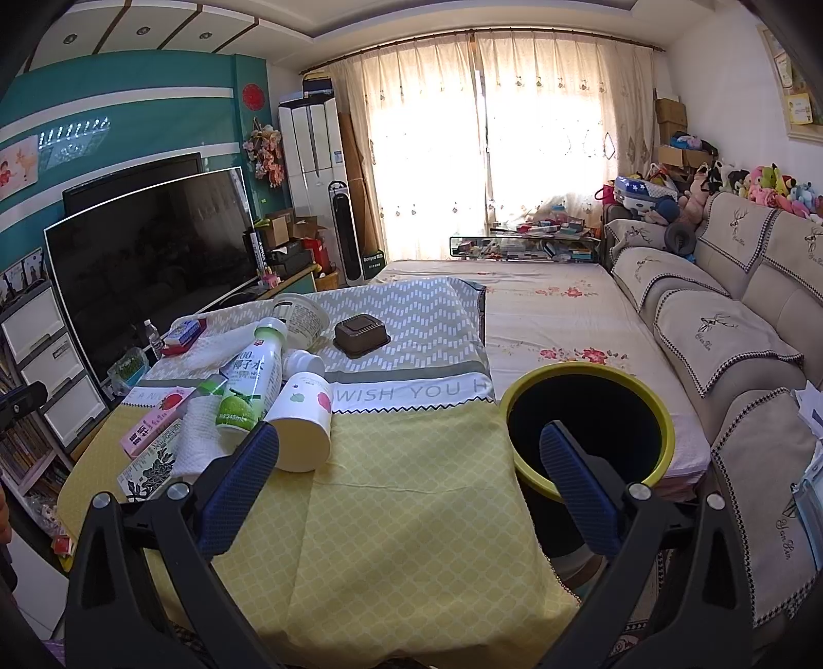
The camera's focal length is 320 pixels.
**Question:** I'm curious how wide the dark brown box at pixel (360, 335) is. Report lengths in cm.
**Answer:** ~7.6 cm.

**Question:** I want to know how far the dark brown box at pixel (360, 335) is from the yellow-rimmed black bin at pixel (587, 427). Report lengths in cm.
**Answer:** ~36.4 cm.

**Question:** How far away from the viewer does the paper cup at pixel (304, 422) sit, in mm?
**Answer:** ~237 mm.

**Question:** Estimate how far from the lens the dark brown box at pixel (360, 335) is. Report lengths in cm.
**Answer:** ~42.0 cm.

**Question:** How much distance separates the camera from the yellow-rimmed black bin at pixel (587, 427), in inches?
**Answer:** ~16.2 in.

